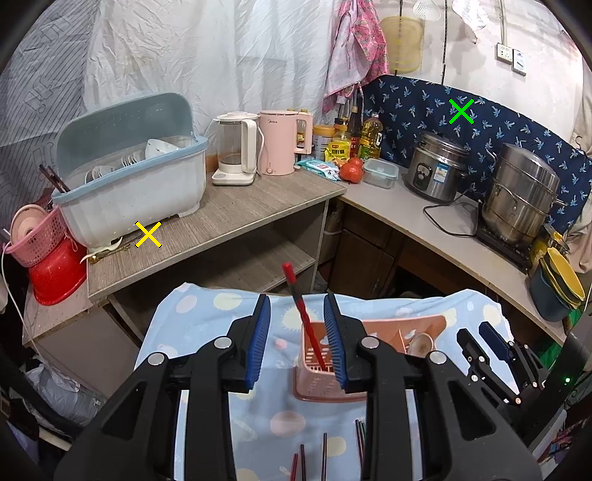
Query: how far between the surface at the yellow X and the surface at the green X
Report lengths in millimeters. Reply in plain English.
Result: The surface at the green X lies at a distance from the surface at the yellow X of about 1311 mm.
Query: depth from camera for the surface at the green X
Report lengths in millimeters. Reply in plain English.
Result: Seen from the camera, the surface at the green X lies at a depth of 733 mm.
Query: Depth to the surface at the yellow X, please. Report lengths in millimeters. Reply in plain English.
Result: The estimated depth of the surface at the yellow X from the camera is 471 mm.
